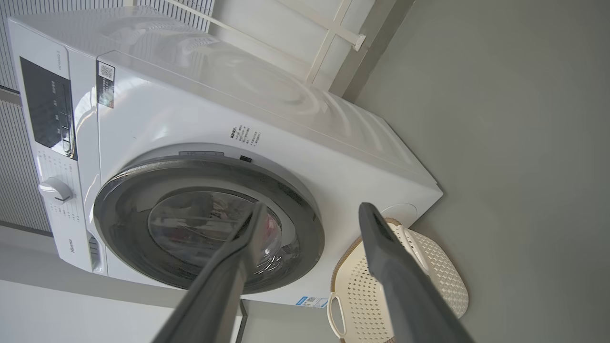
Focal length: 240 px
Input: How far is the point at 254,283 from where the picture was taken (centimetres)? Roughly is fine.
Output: 61 centimetres
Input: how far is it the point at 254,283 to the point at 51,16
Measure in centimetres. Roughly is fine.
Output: 68 centimetres
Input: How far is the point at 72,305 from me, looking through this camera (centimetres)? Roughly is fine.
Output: 140 centimetres
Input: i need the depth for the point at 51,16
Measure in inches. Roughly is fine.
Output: 14 inches
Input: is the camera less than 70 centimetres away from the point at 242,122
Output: Yes
